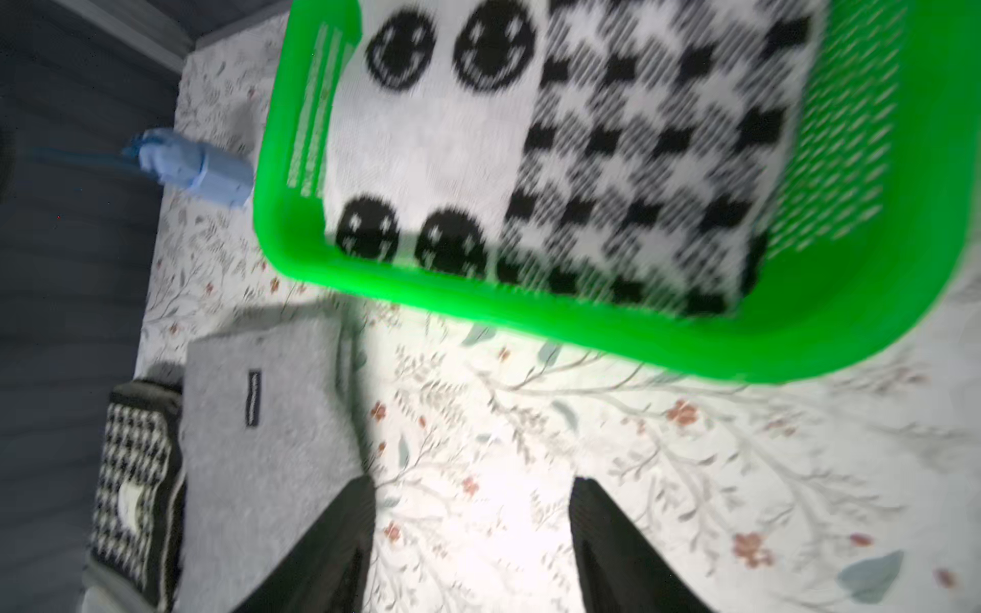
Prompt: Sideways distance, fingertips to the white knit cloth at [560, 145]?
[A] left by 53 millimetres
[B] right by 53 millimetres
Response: [B] right by 53 millimetres

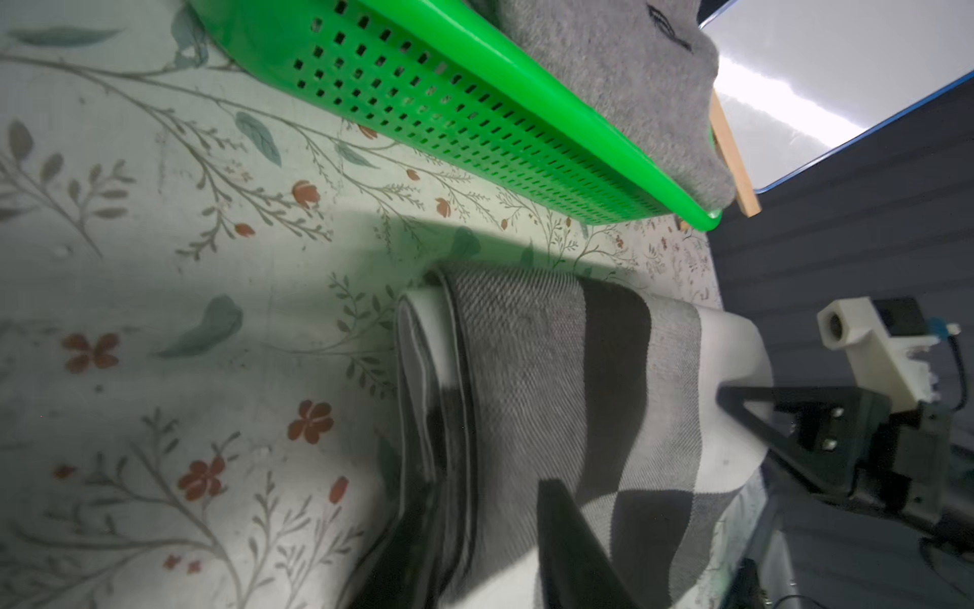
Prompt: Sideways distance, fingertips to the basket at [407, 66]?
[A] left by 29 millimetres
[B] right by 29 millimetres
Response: [A] left by 29 millimetres

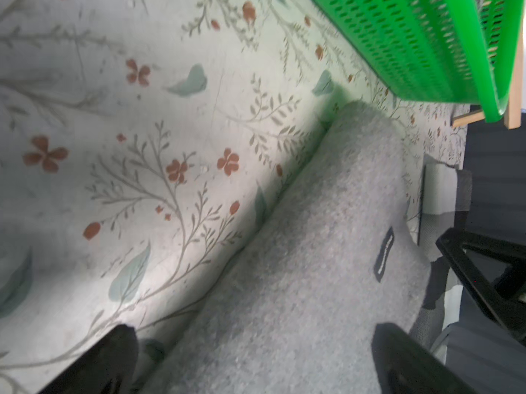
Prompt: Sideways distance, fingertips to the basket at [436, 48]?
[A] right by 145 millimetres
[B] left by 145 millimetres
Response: [A] right by 145 millimetres

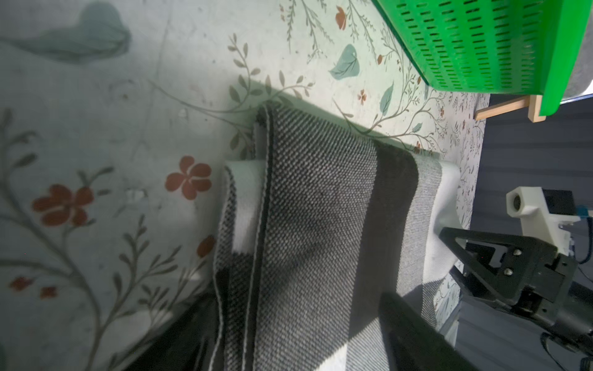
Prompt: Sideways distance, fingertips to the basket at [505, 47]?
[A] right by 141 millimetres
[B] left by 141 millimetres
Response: [A] right by 141 millimetres

